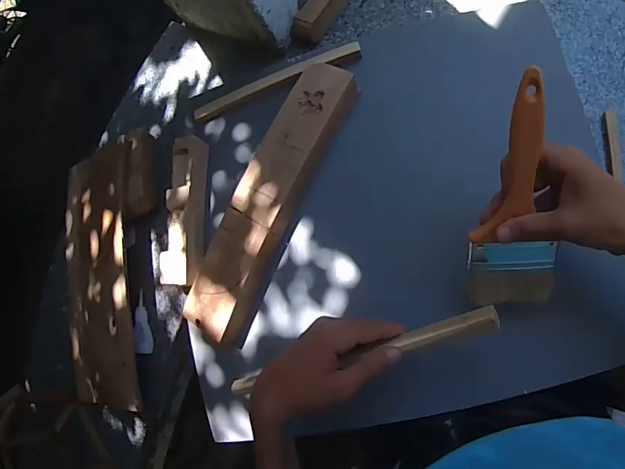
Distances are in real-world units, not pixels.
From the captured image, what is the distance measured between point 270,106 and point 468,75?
0.727 feet

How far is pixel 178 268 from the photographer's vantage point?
465mm

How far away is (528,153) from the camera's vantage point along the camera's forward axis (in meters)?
0.262

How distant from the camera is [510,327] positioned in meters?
0.354

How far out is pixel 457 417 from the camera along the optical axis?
1.193 ft

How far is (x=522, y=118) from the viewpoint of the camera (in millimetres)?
251

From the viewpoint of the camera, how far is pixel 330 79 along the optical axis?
0.440m

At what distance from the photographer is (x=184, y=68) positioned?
1.968 ft

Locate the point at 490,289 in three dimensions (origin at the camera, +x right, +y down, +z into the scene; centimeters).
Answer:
(13.8, 4.4, 33.0)

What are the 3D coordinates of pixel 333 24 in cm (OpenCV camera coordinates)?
(1.0, -25.6, 51.7)

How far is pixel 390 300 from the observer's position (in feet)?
1.523

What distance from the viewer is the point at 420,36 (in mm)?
465

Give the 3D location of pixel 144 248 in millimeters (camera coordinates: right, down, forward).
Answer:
(-224, 18, 560)
